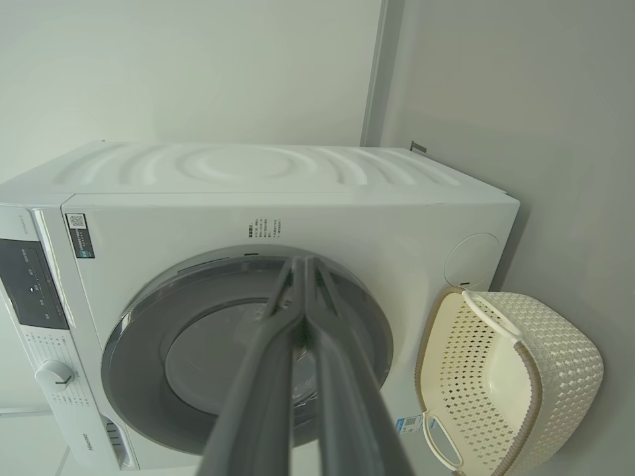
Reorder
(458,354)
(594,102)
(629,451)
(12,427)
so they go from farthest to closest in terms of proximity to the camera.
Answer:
(12,427) → (458,354) → (594,102) → (629,451)

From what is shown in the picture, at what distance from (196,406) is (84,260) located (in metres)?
0.320

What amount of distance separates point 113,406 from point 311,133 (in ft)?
2.623

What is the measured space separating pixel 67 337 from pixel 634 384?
0.732 metres

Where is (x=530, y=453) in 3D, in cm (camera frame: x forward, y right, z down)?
(37.3, 23.8, 24.2)

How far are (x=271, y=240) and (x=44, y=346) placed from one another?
14.62 inches

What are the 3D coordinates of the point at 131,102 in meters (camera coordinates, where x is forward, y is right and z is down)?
(0.806, -0.484, -0.354)

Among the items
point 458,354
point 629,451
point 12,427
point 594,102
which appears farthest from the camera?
point 12,427

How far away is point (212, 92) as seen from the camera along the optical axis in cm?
83.9

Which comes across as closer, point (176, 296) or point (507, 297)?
point (176, 296)

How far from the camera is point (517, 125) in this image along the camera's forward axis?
0.574m

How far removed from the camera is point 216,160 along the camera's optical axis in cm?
55.6

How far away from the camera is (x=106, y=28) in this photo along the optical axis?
71.1 centimetres

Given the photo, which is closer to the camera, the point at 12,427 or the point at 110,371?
the point at 110,371

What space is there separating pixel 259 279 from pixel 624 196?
467 mm

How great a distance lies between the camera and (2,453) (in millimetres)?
1134

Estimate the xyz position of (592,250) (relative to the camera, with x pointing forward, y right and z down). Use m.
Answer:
(0.452, 0.366, 0.017)

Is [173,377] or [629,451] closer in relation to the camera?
[629,451]

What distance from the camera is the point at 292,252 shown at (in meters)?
0.446

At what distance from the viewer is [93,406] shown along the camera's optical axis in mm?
505

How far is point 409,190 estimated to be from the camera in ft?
1.561

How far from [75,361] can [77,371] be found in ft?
0.063

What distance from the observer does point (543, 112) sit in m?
0.531
